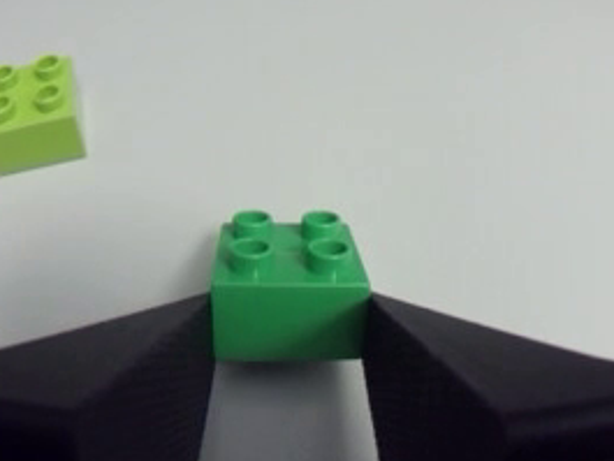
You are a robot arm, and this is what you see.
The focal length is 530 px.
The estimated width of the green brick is 3.2 cm.
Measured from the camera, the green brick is 10.5 cm away.
